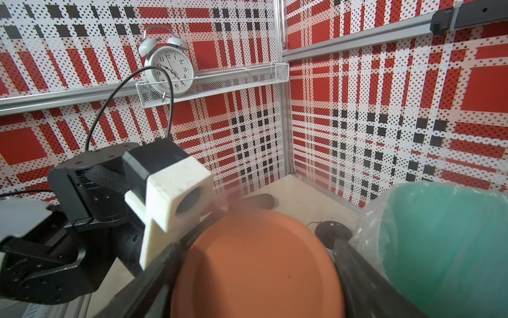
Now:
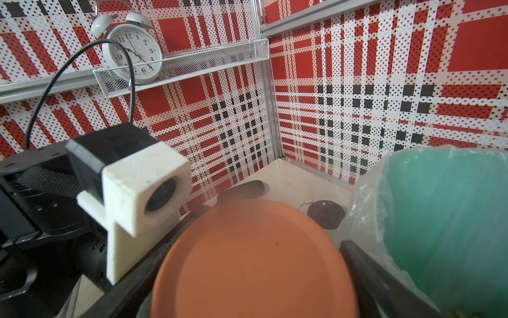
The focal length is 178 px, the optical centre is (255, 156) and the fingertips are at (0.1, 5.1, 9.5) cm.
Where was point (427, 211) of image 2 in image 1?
[432, 243]
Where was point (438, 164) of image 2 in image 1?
[442, 200]
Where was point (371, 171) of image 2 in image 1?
[379, 198]
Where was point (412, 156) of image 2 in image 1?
[418, 189]
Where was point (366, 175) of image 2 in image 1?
[374, 201]
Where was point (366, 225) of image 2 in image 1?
[369, 248]
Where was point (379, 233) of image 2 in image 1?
[380, 256]
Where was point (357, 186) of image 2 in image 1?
[364, 211]
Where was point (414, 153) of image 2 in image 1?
[420, 186]
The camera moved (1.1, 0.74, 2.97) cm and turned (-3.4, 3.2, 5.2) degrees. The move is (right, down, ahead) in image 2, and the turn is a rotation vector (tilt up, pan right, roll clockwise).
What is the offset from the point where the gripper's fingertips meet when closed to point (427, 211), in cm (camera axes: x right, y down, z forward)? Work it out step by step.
In image 1: (432, 243)
Lens distortion: small, but non-square pixels can throw off triangulation
Depth by eye ≈ 23.0 cm
Right of the camera ≈ 22.3 cm
Down from the camera ≈ 6.7 cm
From the fingertips = (right, down, depth) - fingertips = (22.3, 6.7, 23.0) - (0.1, 5.1, 9.5) = (22.2, 1.6, 13.5) cm
Between the fingers? no
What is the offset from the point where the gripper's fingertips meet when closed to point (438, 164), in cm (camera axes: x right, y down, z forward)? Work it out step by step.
In image 1: (442, 200)
Lens distortion: small
With the camera's turn undone = (442, 200) rotated by (3.4, -3.2, -5.2) degrees = (423, 171)
Shift in x = 423 - 438 = -15 px
Pixels from centre = 423 - 255 = 168 px
Depth = (focal length × move right - pixels from centre × move ahead) / shift = (178 × 1.1 - 168 × 2.97) / (-15) = (195.8 - 498.96) / (-15) = -303.16 / (-15) = 20.2 cm
Right of the camera = (x - centre x) × depth / focal length = (438 - 255) × 20.2 / 178 = 20.8 cm
Down from the camera = (y - centre y) × depth / focal length = (164 - 156) × 20.2 / 178 = 0.9 cm
From the fingertips = (right, down, depth) - fingertips = (20.8, 0.9, 20.2) - (0.1, 5.1, 9.5) = (20.7, -4.2, 10.7) cm
Between the fingers? no
